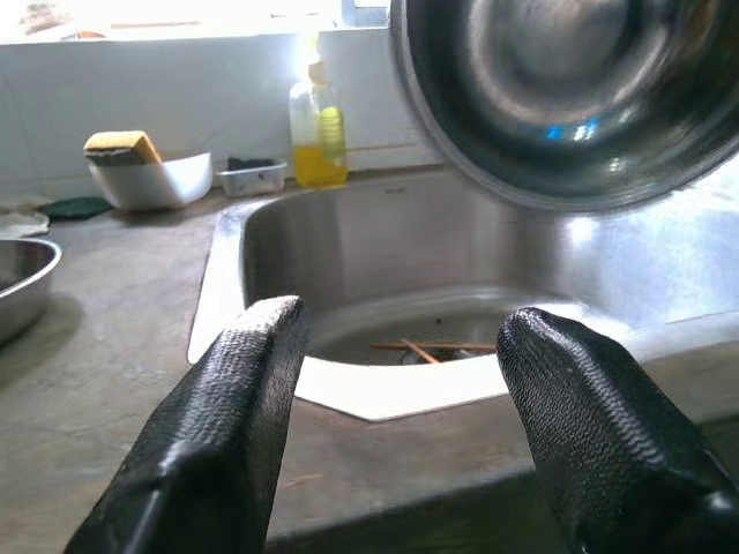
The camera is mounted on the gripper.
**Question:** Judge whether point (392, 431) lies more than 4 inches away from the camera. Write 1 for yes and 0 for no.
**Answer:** 1

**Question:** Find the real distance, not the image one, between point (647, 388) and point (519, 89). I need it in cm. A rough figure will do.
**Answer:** That's roughly 16 centimetres.

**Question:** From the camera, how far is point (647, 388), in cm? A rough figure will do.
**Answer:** Somewhere near 7 centimetres.

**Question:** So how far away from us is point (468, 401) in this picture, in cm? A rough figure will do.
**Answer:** It's 18 centimetres away.

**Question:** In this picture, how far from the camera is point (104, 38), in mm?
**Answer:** Looks like 567 millimetres.

